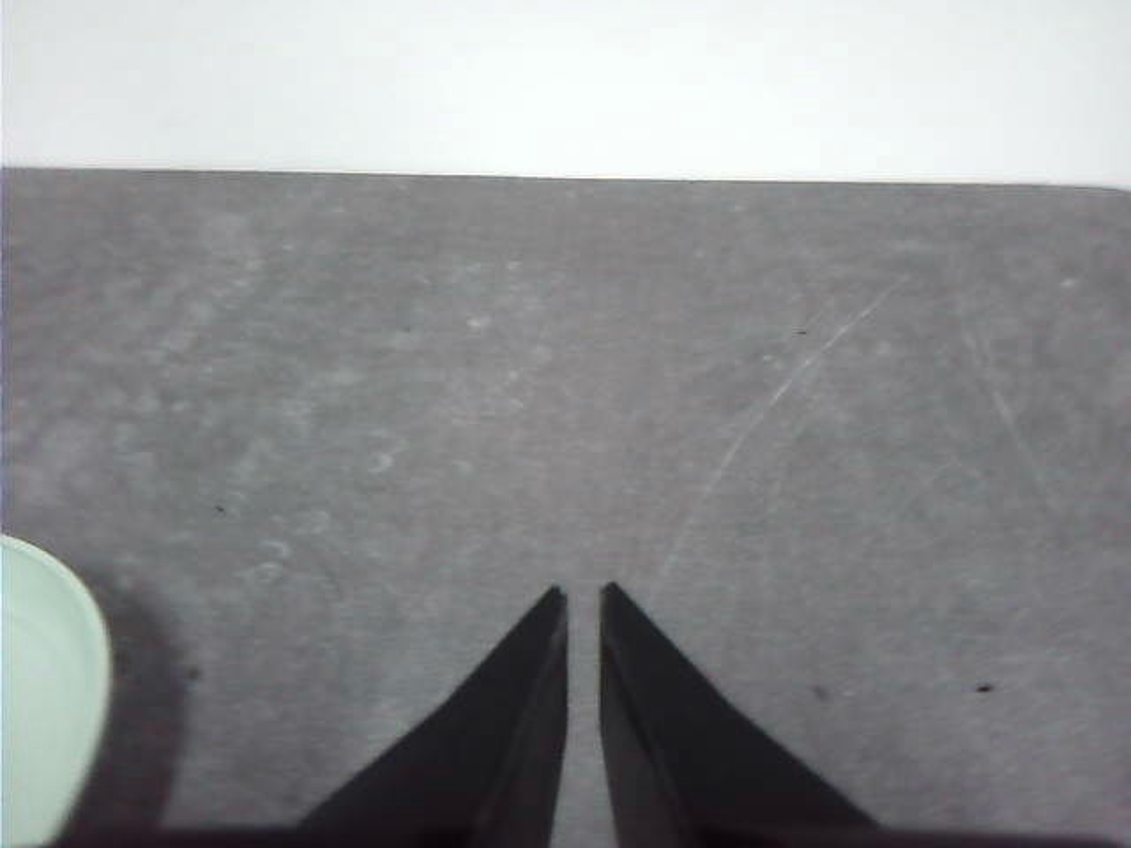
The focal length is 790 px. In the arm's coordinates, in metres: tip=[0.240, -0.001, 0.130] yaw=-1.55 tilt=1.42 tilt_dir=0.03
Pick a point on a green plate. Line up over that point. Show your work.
Green plate: at (45, 691)
Where the gripper would land: below the picture
Offset right in the picture: about -0.168 m
Offset up in the picture: about 0.078 m
Picture right, in the arm's axes = (cos(yaw), sin(yaw)) = (cos(-1.55), sin(-1.55)) = (0.021, -1.000)
Picture up, in the arm's axes = (-sin(yaw), cos(yaw)) = (1.000, 0.021)
Move = offset right * picture right + offset up * picture up = -0.168 * (0.021, -1.000) + 0.078 * (1.000, 0.021) = (0.074, 0.170) m
Goal = tip + move = (0.240, -0.001) + (0.074, 0.170) = (0.314, 0.169) m
Length of the move = sqrt(0.074^2 + 0.170^2) = 0.185 m
Lined up before moving (within 0.02 m)? 0.185 >= 0.02, so no
